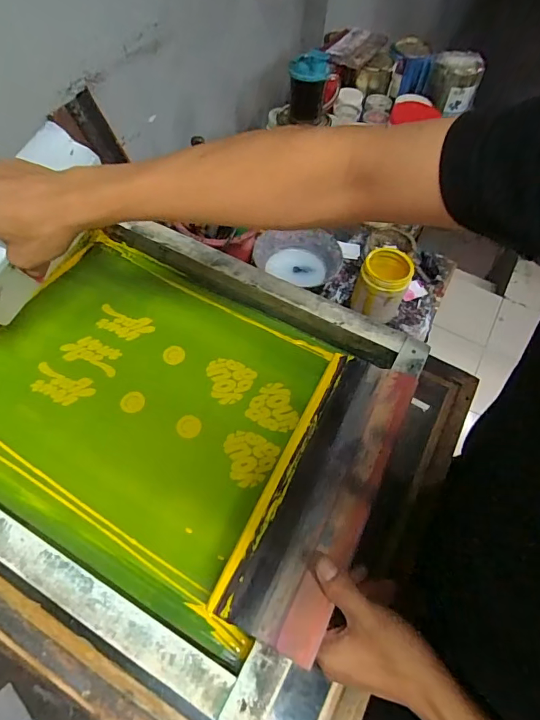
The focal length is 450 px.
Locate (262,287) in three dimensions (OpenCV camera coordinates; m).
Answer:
(-0.009, -0.089, 0.558)

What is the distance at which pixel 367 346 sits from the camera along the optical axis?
0.544 m

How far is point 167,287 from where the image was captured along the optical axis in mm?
605

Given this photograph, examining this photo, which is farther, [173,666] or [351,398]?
[351,398]

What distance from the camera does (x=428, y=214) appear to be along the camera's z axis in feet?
1.082

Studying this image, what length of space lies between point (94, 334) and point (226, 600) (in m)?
0.348

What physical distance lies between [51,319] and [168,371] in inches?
6.54

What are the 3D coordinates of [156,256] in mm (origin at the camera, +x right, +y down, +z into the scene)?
(-153, -140, 609)

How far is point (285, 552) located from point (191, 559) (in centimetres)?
9.8

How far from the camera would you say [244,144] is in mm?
349

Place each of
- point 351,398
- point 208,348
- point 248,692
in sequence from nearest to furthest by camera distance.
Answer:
point 248,692 < point 351,398 < point 208,348

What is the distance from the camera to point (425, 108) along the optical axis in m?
0.938

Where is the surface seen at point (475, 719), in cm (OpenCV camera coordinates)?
(14.5, 25.4, 32.0)

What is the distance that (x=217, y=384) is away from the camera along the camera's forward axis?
1.720 feet

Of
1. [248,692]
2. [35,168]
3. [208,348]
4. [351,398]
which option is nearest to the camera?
[248,692]

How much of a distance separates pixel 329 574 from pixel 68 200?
1.196 feet

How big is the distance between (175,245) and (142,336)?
130 mm

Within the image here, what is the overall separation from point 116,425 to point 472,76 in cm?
107.7

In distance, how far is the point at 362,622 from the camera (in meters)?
0.338

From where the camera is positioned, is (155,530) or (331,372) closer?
(155,530)

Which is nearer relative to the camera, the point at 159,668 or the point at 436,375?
the point at 159,668

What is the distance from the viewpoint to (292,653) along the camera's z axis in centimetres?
33.1

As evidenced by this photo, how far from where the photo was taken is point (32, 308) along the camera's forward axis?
56.9 centimetres
